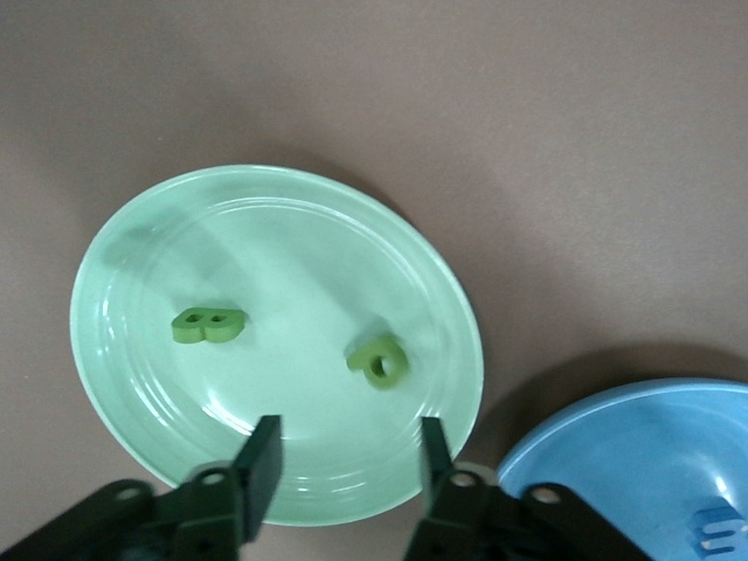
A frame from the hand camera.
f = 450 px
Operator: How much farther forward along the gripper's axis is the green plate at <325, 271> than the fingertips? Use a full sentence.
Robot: The approach-axis offset between the TCP and the green plate at <325, 271> is 58 mm.
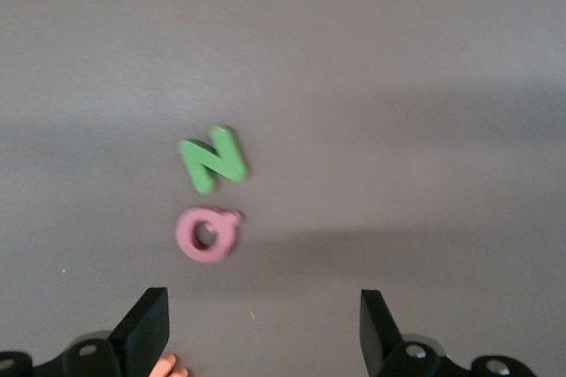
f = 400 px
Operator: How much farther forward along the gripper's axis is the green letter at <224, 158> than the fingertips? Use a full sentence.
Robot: The approach-axis offset between the TCP and the green letter at <224, 158> is 66 mm.
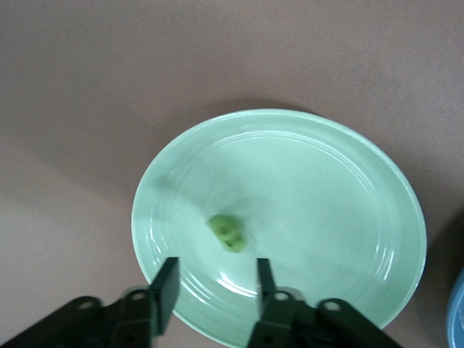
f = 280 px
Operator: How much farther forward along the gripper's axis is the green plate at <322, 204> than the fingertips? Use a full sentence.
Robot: The approach-axis offset between the TCP and the green plate at <322, 204> is 35 mm.
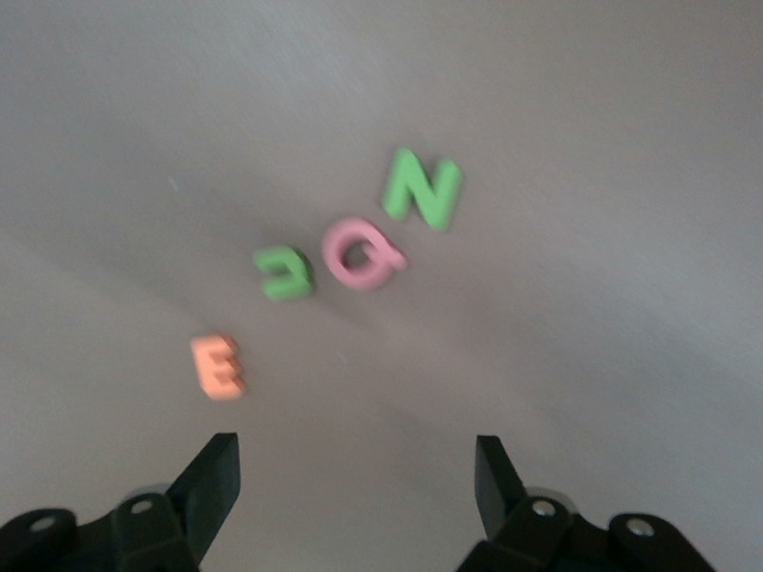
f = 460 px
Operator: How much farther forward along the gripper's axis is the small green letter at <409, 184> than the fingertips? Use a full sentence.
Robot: The approach-axis offset between the TCP and the small green letter at <409, 184> is 65 mm.
